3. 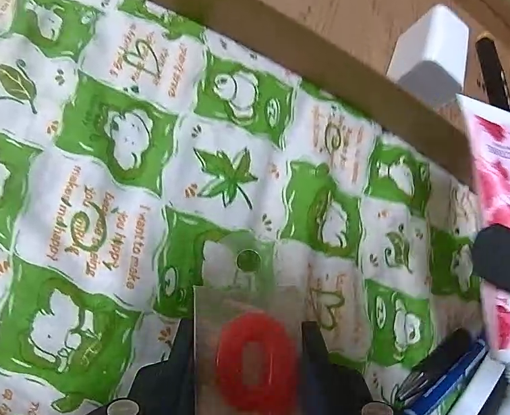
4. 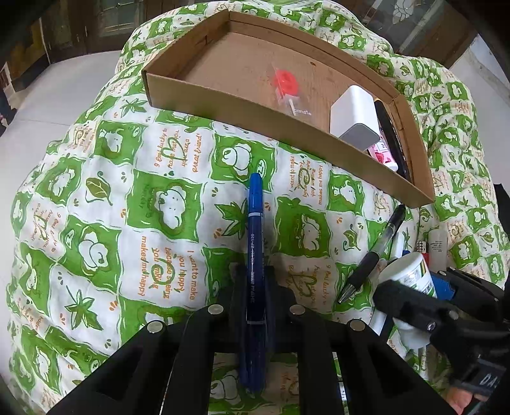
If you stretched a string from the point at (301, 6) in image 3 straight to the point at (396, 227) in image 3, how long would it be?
Roughly 5.3 in in a straight line.
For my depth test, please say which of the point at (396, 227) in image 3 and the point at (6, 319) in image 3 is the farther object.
It's the point at (396, 227) in image 3.
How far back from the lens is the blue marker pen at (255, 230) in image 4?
Estimated at 4.4 in.
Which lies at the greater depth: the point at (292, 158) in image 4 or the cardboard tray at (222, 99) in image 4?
I think the point at (292, 158) in image 4.
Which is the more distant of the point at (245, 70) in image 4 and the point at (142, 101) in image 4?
I think the point at (245, 70) in image 4.
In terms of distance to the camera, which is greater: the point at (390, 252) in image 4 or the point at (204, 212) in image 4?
The point at (390, 252) in image 4 is more distant.
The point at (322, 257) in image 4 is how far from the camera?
About 5.0 in.
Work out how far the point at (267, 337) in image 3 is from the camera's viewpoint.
It's about 4.4 in away.
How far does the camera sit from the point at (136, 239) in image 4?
3.6 in from the camera.
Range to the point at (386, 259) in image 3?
7.2 in or so.
